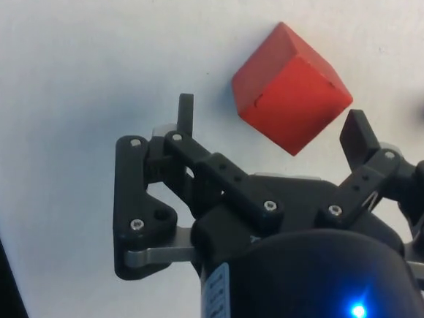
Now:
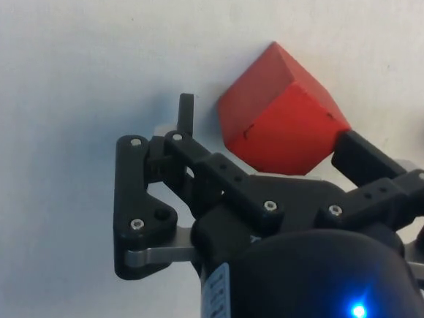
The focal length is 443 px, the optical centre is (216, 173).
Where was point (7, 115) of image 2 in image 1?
[40, 86]
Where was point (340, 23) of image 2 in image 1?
[337, 8]
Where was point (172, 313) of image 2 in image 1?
[179, 280]
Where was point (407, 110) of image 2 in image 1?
[397, 90]
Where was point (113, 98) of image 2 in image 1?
[134, 73]
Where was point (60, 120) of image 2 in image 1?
[86, 93]
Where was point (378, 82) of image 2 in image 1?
[370, 63]
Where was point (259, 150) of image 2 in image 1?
[264, 117]
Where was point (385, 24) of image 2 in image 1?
[377, 10]
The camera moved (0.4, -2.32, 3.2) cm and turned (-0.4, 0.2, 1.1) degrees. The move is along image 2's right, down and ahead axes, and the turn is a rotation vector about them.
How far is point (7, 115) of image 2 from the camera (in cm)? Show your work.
Same point in image 1: (40, 86)
Lens distortion: small
Without the rotation = (40, 86) rotated by (0.4, -0.2, -1.1) degrees = (36, 86)
Parallax in x = 36 - 7 = 29 px
Pixels from centre = 36 - 216 = -180 px
Depth = (focal length · move right - pixels from centre · move ahead) / parallax = (443 · 0.4 - (-180) · 3.2) / 29 = (177.2 - (-576)) / 29 = 753.2 / 29 = 26.0 cm
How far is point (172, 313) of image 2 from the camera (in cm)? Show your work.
Same point in image 1: (179, 280)
Lens distortion: small
Without the rotation = (179, 280) rotated by (0.4, -0.2, -1.1) degrees = (180, 277)
Parallax in y = 277 - 313 = -36 px
Pixels from centre = 277 - 173 = 104 px
Depth = (focal length · move down - pixels from centre · move ahead) / parallax = (443 · (-2.32) - 104 · 3.2) / (-36) = (-1027.76 - 332.8) / (-36) = -1360.56 / (-36) = 37.8 cm
